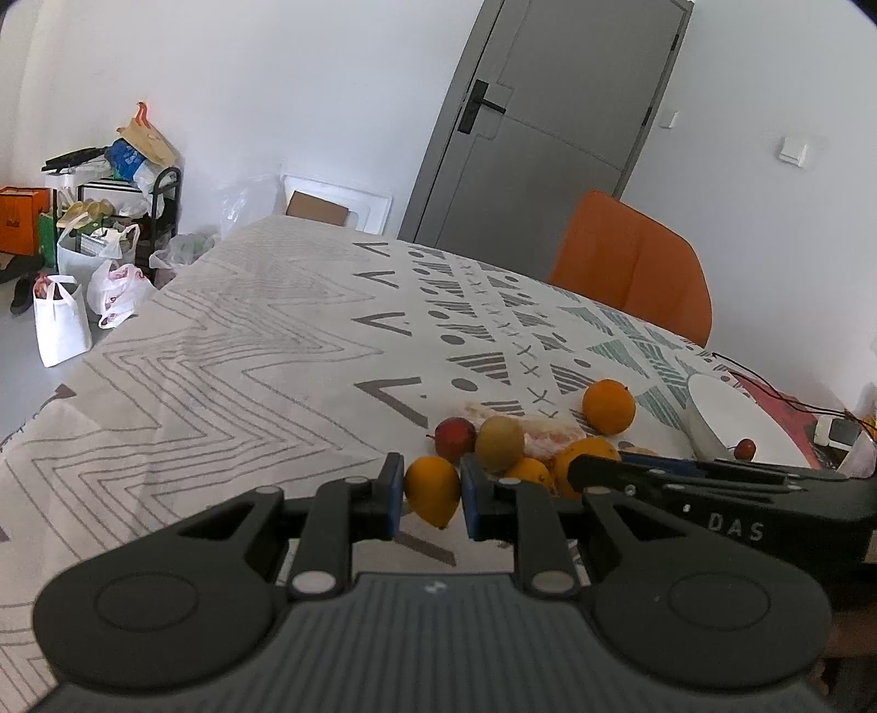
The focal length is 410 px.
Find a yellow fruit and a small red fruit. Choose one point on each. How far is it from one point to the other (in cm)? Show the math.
Yellow fruit: pixel (431, 479), depth ≈ 13.2 cm
Small red fruit: pixel (455, 436), depth ≈ 20.4 cm
Offset across the image ≈ 1.2 cm
Depth offset = 20.4 - 13.2 = 7.2 cm
Distance = sqrt(offset across the image^2 + depth offset^2) = sqrt(1.2^2 + 7.2^2) = 7.3 cm
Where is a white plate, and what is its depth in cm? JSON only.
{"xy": [723, 417], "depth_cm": 35.8}
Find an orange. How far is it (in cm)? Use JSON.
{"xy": [589, 446], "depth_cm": 20.3}
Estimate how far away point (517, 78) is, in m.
1.325
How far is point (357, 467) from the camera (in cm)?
18.8
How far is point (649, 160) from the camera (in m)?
1.450
